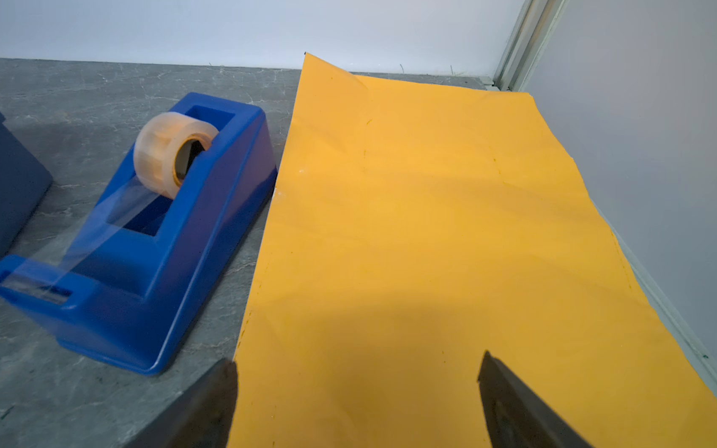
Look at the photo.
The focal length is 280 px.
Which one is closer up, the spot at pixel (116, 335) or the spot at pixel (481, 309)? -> The spot at pixel (116, 335)
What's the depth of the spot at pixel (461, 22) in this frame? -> About 0.380 m
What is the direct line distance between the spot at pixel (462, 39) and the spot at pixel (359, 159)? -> About 0.278 m
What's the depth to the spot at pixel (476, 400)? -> About 0.159 m
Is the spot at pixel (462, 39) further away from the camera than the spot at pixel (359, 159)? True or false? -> True
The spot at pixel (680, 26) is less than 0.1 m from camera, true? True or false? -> False
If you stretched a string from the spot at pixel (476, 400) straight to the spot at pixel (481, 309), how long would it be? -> About 0.051 m
